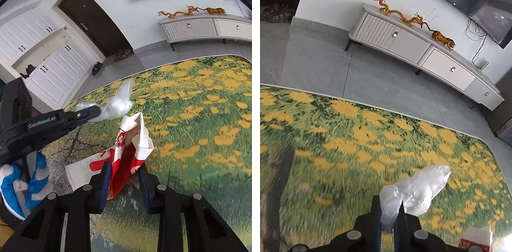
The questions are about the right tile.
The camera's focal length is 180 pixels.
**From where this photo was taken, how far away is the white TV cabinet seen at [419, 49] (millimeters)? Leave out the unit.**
1371

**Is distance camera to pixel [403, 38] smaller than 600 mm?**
no

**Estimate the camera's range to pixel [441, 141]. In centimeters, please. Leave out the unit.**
25.8

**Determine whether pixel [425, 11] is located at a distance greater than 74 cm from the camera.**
yes

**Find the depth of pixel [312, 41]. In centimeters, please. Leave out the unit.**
122.6

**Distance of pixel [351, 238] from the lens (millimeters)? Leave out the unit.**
65

